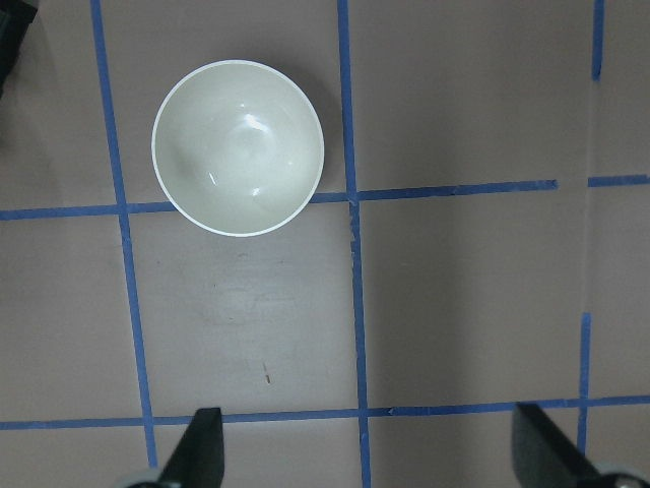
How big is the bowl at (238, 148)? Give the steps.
True span ≈ 15.1 cm
Opposite edges: (237, 60), (237, 236)
Apparent span = 236 − 60 = 176 px
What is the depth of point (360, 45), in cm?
46.0
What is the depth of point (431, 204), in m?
0.484
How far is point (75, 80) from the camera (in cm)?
47.1
